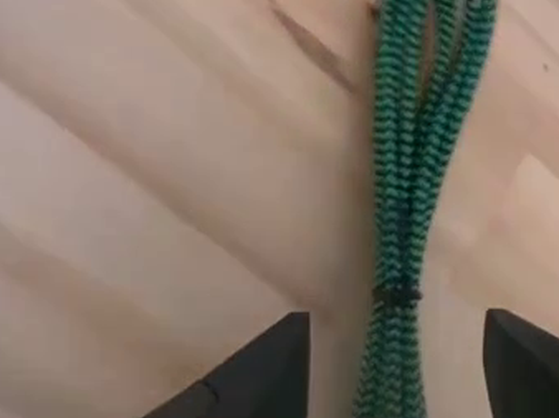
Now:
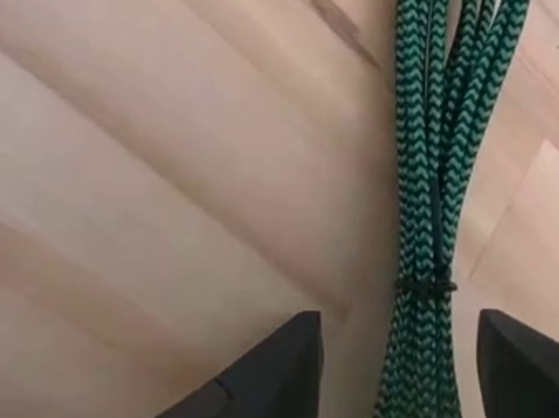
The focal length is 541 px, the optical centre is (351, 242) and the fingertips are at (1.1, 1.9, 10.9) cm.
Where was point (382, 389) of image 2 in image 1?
[359, 384]
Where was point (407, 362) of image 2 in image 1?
[378, 363]
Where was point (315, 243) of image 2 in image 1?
[299, 253]
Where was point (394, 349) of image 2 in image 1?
[369, 350]
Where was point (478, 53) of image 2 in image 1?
[447, 80]
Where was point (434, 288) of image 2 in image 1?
[400, 296]
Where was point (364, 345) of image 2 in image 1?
[346, 345]
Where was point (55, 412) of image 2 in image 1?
[77, 400]
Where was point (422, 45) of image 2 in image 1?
[395, 75]
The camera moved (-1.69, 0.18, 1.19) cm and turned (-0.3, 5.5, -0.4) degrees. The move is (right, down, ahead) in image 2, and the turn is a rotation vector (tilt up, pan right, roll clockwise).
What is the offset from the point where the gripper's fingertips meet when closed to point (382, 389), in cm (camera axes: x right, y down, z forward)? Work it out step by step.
Match in image 1: (359, 384)
Lens distortion: small
With the camera's turn undone = (359, 384) rotated by (0.3, -5.5, 0.4) degrees = (306, 381)
Shift in x = 306 - 382 = -76 px
Pixels from centre = 306 - 351 = -45 px
Depth = (focal length · move right - pixels from centre · move ahead) / shift = (541 · (-1.69) - (-45) · 1.19) / (-76) = (-914.29 - (-53.55)) / (-76) = -860.74 / (-76) = 11.3 cm
Right of the camera = (x - centre x) · depth / focal length = (382 - 351) · 11.3 / 541 = 0.6 cm
Down from the camera = (y - centre y) · depth / focal length = (389 - 242) · 11.3 / 541 = 3.1 cm
Offset = (right, down, depth) - fingertips = (0.6, 3.1, 11.3) - (1.1, 1.9, 10.9) = (-0.5, 1.2, 0.4) cm
If I closed now, would that point be between the fingertips? maybe
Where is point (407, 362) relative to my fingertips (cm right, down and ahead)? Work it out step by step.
Match in image 1: (378, 363)
Lens distortion: small
With the camera's turn undone = (378, 363) rotated by (0.3, -5.5, 0.4) degrees = (325, 360)
Shift in x = 325 - 407 = -82 px
Pixels from centre = 325 - 351 = -26 px
Depth = (focal length · move right - pixels from centre · move ahead) / shift = (541 · (-1.69) - (-26) · 1.19) / (-82) = (-914.29 - (-30.94)) / (-82) = -883.35 / (-82) = 10.8 cm
Right of the camera = (x - centre x) · depth / focal length = (407 - 351) · 10.8 / 541 = 1.1 cm
Down from the camera = (y - centre y) · depth / focal length = (362 - 242) · 10.8 / 541 = 2.4 cm
Offset = (right, down, depth) - fingertips = (1.1, 2.4, 10.8) - (1.1, 1.9, 10.9) = (0.0, 0.5, -0.1) cm
If I closed now, would that point be between the fingertips? yes
